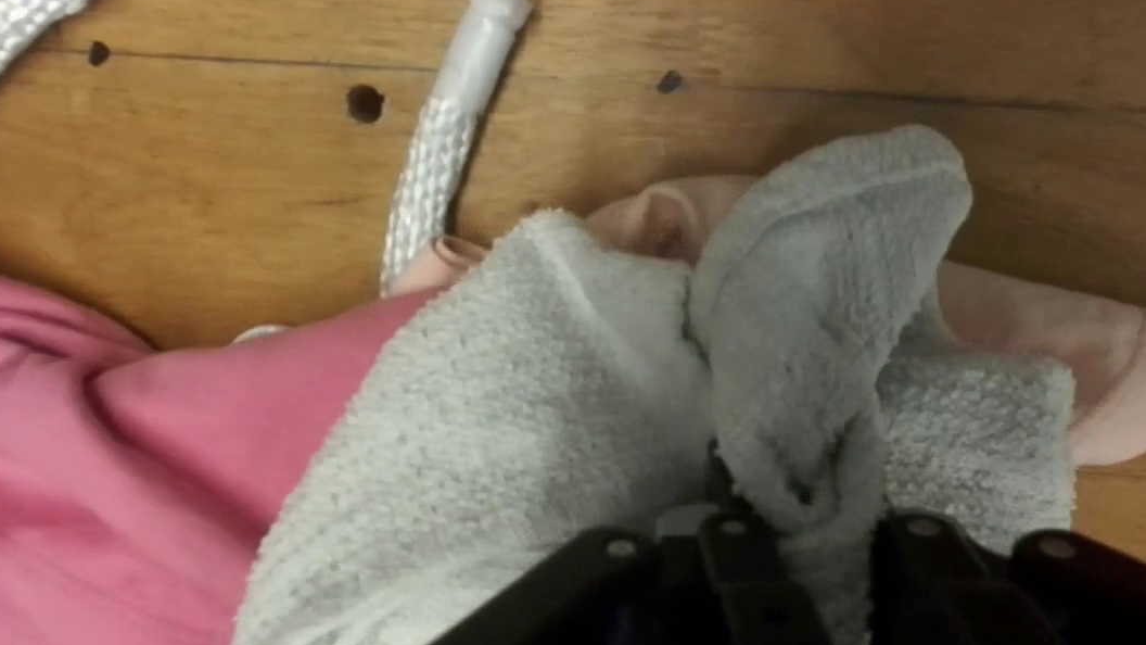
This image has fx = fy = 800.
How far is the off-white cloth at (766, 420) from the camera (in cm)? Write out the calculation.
Actual size ≈ 14.7 cm
Edges: (283, 512), (1059, 366)
Apparent size = √((1059 - 283)² + (512 - 366)²) = 790 px
Depth = focal length × actual size / apparent size = 800 × 14.7 / 790 = 14.9 cm
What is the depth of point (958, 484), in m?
0.143
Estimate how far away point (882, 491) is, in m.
0.135
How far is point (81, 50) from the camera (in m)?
0.204
